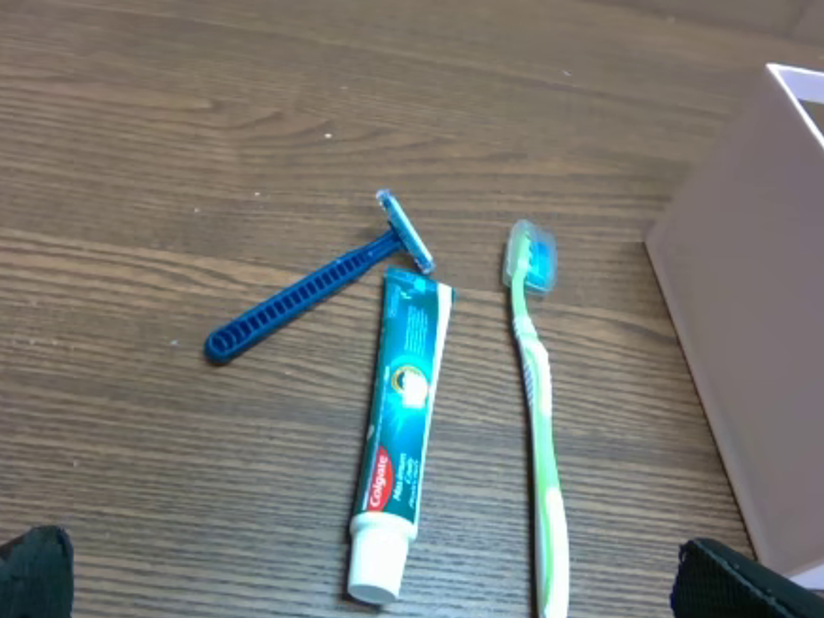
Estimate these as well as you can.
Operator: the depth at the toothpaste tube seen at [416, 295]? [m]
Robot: 0.267 metres
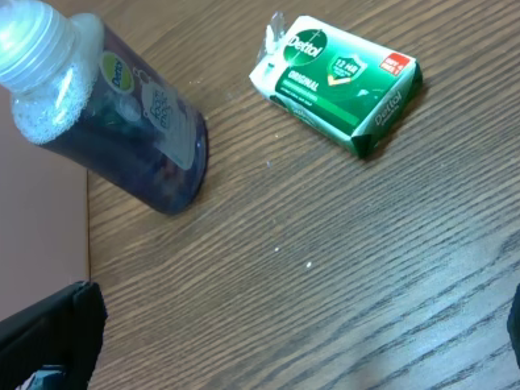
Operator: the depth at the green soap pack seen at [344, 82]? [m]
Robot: 0.221 metres
